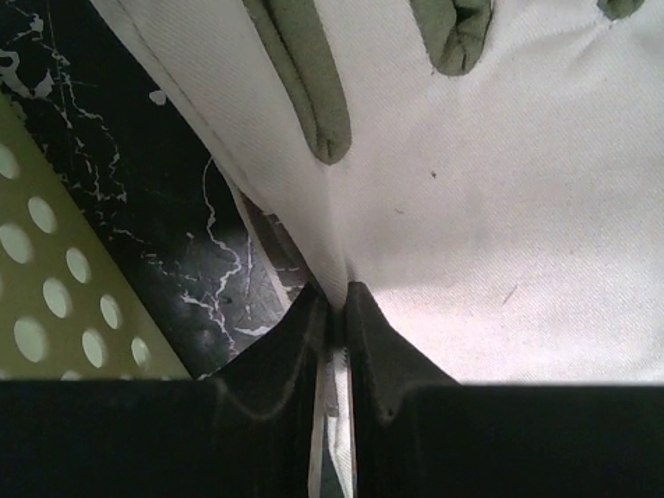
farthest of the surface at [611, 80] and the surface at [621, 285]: surface at [621, 285]
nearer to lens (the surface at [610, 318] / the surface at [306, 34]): surface at [306, 34]
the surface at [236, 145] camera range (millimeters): 115
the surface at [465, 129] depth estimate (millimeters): 128
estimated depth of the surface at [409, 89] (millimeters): 125
